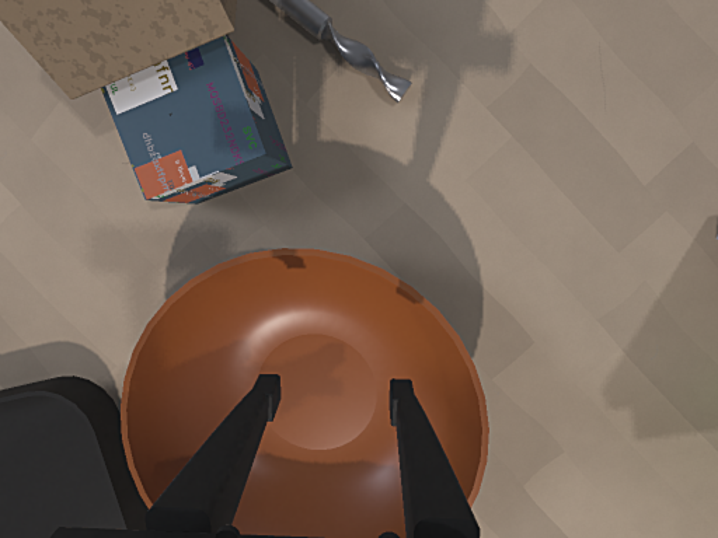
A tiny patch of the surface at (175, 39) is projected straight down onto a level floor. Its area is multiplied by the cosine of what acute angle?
about 43°
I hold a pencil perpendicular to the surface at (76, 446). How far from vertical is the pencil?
about 0°
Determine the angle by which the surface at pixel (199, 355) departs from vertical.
about 48°
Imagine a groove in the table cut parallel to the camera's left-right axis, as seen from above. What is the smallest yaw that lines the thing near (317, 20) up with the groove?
about 38°
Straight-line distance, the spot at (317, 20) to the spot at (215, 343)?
about 173 mm
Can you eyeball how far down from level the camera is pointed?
about 82°
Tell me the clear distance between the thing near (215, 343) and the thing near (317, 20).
about 86 mm
